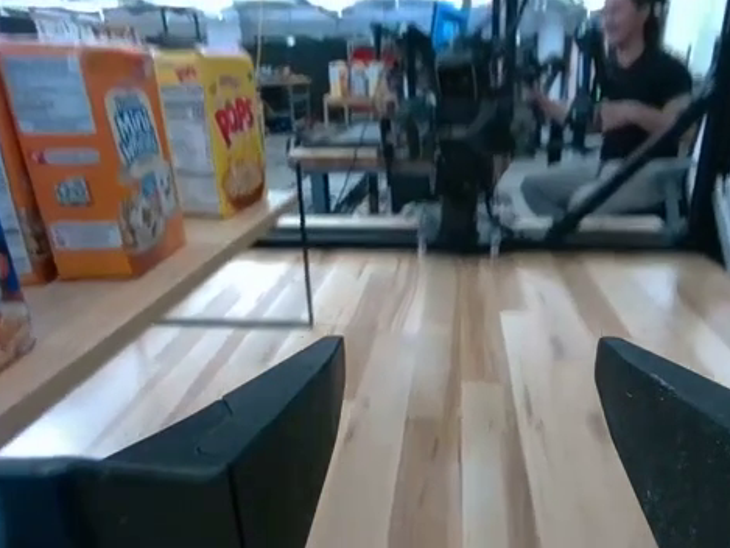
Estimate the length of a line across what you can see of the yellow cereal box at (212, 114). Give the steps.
Physical span: about 12.0 cm
Edge pixels: (201, 51), (230, 213)
Span in the image = sqrt((230 - 201)^2 + (213 - 51)^2) = 165 px
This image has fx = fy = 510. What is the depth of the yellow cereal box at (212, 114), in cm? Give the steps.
Distance = focal length * physical span / span in the image = 510 * 12.0 / 165 = 37.1 cm
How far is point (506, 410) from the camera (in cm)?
41.0
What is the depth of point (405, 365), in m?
0.475
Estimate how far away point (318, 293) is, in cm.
63.3
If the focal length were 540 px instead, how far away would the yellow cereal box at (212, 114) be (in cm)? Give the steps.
Distance = focal length * physical span / span in the image = 540 * 12.0 / 165 = 39.3 cm
